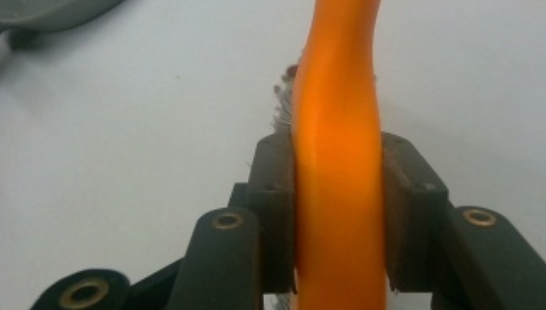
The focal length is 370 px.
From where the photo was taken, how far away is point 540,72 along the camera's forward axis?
18.1 centimetres

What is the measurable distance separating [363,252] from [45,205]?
253mm

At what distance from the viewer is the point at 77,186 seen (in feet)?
0.854

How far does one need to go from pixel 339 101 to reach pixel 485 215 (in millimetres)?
38

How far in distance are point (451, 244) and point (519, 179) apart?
125 mm

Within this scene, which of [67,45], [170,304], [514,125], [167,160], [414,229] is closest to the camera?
[170,304]

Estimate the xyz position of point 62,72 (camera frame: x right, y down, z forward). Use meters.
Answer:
(-0.177, -0.069, 0.328)

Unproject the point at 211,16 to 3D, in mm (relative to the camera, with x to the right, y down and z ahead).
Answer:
(-46, -106, 292)

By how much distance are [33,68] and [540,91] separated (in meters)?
0.386

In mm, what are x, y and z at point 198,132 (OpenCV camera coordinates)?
(-48, -15, 244)

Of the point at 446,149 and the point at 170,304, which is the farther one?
the point at 446,149

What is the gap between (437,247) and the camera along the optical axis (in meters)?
0.073

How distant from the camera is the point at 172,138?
0.249m

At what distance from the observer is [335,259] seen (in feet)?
0.268

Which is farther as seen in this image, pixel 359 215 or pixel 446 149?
pixel 446 149

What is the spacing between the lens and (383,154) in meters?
0.087

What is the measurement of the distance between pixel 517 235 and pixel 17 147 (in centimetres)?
34.1

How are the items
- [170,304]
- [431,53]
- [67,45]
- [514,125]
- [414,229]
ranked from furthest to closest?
[67,45]
[431,53]
[514,125]
[414,229]
[170,304]

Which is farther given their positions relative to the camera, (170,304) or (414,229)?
(414,229)

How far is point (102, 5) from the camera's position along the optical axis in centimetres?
33.6

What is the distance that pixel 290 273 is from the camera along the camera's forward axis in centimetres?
7.8

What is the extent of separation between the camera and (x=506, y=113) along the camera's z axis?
178 millimetres

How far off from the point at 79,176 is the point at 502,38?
0.281 m
